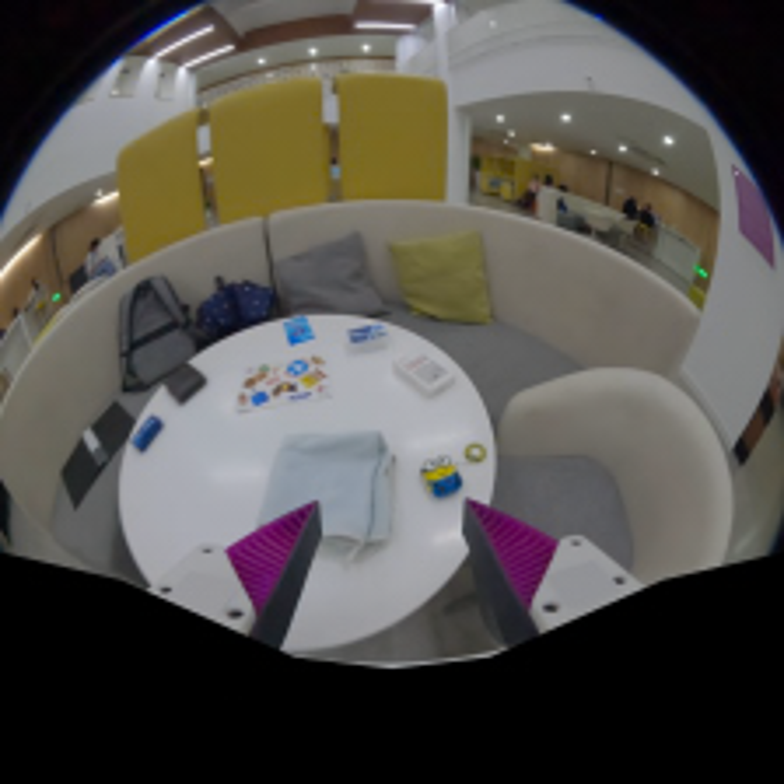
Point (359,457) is 0.6 inches above the table.
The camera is 17.4 inches above the table.
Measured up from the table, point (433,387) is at 0.9 inches.
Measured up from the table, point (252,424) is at 0.0 inches.
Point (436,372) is 1.0 inches above the table.
